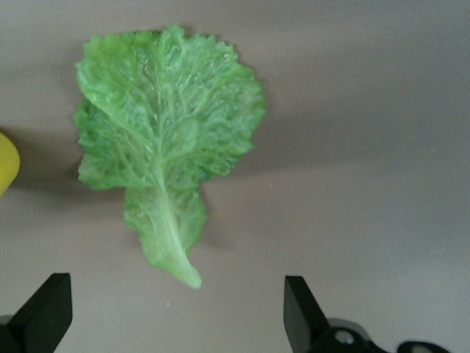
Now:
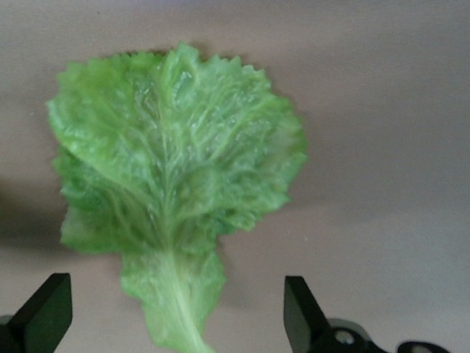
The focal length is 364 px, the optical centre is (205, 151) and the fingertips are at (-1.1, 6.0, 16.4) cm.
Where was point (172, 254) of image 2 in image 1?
[165, 188]
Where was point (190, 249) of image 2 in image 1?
[179, 186]
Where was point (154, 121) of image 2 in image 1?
[151, 84]
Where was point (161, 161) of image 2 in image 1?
[157, 114]
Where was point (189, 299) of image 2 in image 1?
[177, 228]
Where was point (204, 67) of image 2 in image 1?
[188, 41]
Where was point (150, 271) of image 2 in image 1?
[147, 205]
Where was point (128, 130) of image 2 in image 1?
[133, 89]
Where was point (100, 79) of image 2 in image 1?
[113, 50]
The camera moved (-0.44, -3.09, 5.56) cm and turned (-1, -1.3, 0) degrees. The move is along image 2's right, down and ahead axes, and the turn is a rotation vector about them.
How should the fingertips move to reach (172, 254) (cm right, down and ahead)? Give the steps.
In image 1: (165, 188)
Lens distortion: small
With the camera's turn undone = (165, 188) rotated by (1, 1.3, 0) degrees = (173, 182)
Parallax in y = 182 - 254 = -72 px
Pixels from centre = 182 - 151 = 31 px
Depth = (focal length * move down - pixels from centre * move ahead) / parallax = (364 * (-3.09) - 31 * 5.56) / (-72) = (-1124.76 - 172.36) / (-72) = -1297.12 / (-72) = 18.0 cm
Right of the camera = (x - centre x) * depth / focal length = (172 - 205) * 18.0 / 364 = -1.6 cm
Down from the camera = (y - centre y) * depth / focal length = (254 - 151) * 18.0 / 364 = 5.1 cm
Offset = (right, down, depth) - fingertips = (-1.6, 5.1, 18.0) - (-1.1, 6.0, 16.4) = (-0.5, -0.9, 1.6) cm
Between the fingers? no
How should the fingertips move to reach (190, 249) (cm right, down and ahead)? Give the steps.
In image 1: (179, 186)
Lens distortion: small
With the camera's turn undone = (179, 186) rotated by (1, 1.3, 0) degrees = (187, 180)
Parallax in y = 180 - 249 = -69 px
Pixels from centre = 180 - 151 = 29 px
Depth = (focal length * move down - pixels from centre * move ahead) / parallax = (364 * (-3.09) - 29 * 5.56) / (-69) = (-1124.76 - 161.24) / (-69) = -1286 / (-69) = 18.6 cm
Right of the camera = (x - centre x) * depth / focal length = (190 - 205) * 18.6 / 364 = -0.8 cm
Down from the camera = (y - centre y) * depth / focal length = (249 - 151) * 18.6 / 364 = 5.0 cm
Offset = (right, down, depth) - fingertips = (-0.8, 5.0, 18.6) - (-1.1, 6.0, 16.4) = (0.3, -1.0, 2.2) cm
Between the fingers? no
